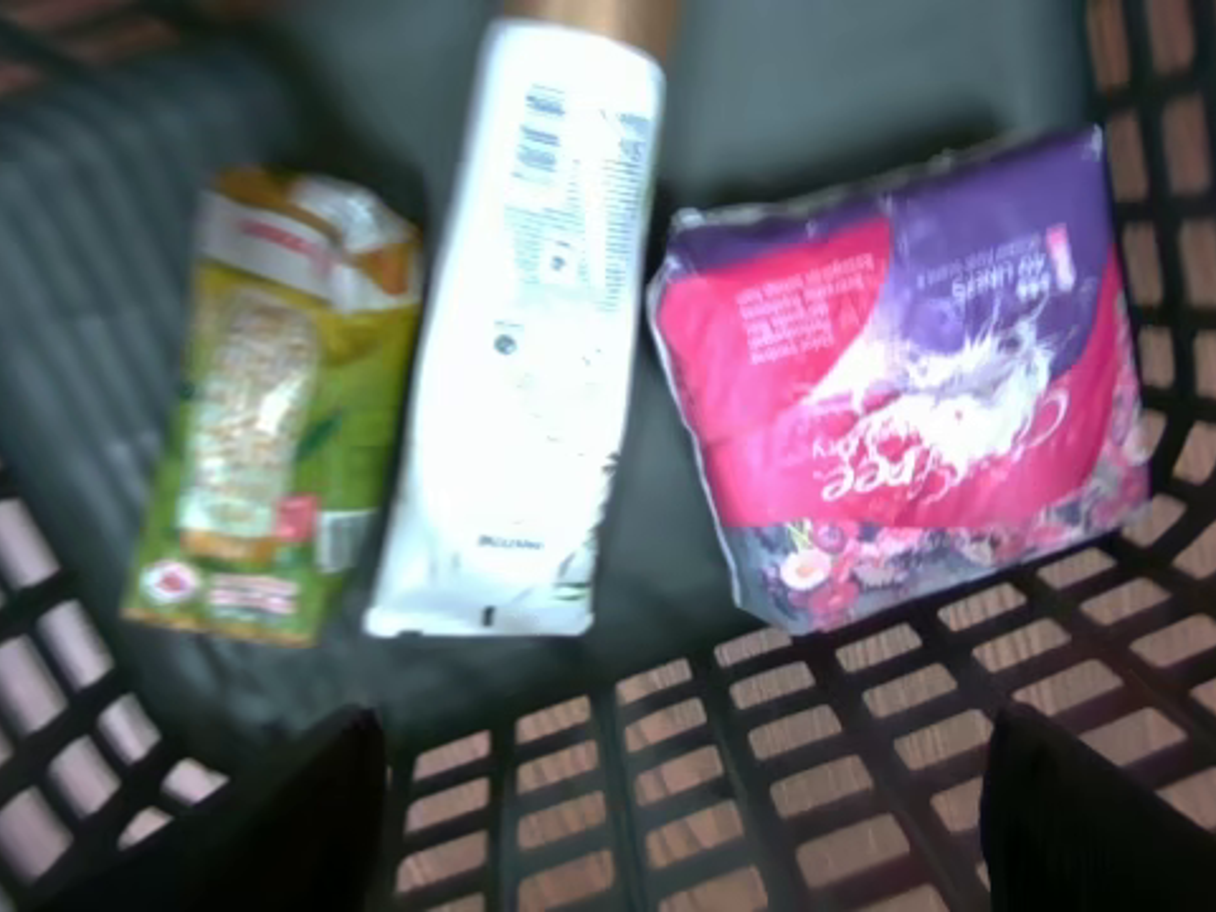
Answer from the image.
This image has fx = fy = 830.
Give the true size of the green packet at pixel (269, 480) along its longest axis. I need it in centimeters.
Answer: 13.7 cm
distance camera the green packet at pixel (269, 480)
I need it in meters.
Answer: 0.230 m
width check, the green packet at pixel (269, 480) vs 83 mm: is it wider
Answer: no
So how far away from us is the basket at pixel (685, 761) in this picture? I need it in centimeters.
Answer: 24.0 cm
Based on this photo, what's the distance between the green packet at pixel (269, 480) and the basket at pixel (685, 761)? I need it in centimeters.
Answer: 14.3 cm
